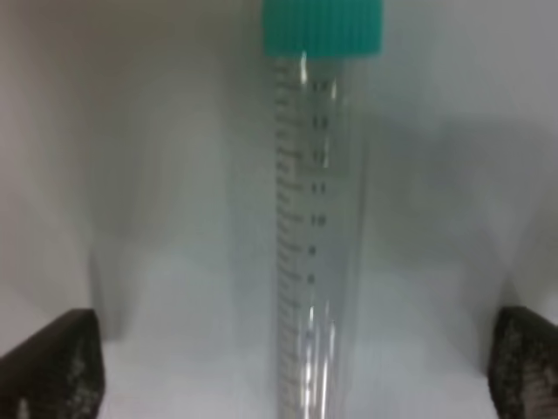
estimated depth of point <173, 342> ... 12.5 cm
dist point <266, 352> to point <226, 168> ... 4.5 cm
point <361, 213> camera depth ... 11.4 cm
true distance point <508, 349> to point <361, 213> ... 4.3 cm
point <226, 168> depth value ... 11.1 cm
camera depth of point <266, 352> ... 12.4 cm
